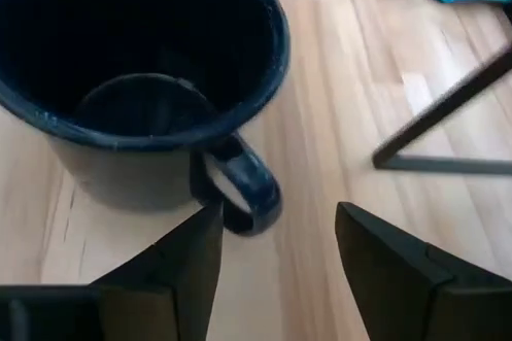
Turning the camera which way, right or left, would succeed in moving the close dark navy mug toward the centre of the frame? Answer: Left
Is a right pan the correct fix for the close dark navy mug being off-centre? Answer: No
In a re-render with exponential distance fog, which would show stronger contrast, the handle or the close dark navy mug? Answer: The handle
